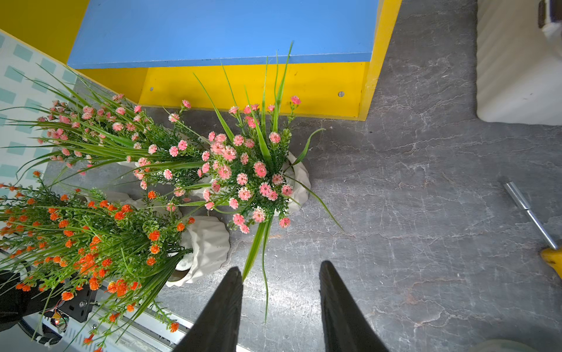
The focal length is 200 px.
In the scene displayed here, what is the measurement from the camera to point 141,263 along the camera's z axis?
0.21 m

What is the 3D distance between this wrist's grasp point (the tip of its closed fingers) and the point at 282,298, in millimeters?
246

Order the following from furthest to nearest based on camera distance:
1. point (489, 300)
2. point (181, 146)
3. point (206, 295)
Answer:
point (206, 295) > point (489, 300) > point (181, 146)

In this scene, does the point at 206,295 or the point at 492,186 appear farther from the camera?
the point at 206,295

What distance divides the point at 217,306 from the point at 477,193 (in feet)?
1.11

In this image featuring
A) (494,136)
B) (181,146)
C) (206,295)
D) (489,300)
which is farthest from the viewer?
(206,295)

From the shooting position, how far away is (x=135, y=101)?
0.46 m

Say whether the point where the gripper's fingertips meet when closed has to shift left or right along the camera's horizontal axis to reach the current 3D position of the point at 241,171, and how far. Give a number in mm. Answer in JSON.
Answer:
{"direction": "left", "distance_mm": 34}

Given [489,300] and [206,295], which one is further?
[206,295]

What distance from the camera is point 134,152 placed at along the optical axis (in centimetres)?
22.2

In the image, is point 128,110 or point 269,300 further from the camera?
point 269,300

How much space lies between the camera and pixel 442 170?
27.2 centimetres

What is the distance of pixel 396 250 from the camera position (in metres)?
0.27

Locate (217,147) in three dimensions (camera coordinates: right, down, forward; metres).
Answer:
(-0.043, -0.016, 0.146)

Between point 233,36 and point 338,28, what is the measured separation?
0.408 ft

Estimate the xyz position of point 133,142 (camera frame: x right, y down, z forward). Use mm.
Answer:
(-179, -32, 247)

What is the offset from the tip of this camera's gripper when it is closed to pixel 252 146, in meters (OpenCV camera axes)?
(-0.025, -0.073, 0.103)

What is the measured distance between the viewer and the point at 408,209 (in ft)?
0.90

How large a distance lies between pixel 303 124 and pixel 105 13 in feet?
1.27

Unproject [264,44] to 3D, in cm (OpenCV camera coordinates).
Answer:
(-1.3, -13.3, 22.5)

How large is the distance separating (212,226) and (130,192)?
25.0 cm

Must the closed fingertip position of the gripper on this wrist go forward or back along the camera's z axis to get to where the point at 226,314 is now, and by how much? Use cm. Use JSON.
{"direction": "back", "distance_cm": 2.8}

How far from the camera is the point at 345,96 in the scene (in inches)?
12.70

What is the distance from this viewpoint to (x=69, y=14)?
13.44 inches

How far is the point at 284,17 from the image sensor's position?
0.733 ft

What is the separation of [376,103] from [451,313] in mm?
277

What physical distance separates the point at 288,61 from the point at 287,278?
0.928 feet
